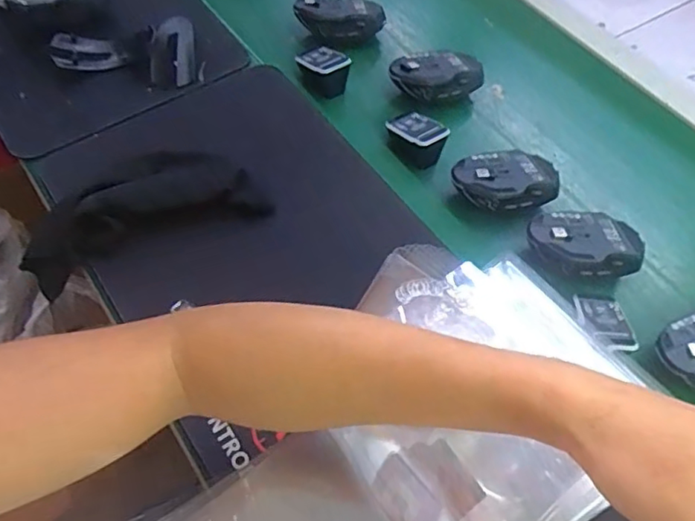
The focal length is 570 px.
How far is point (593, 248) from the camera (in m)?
0.556
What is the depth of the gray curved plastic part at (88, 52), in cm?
73.6
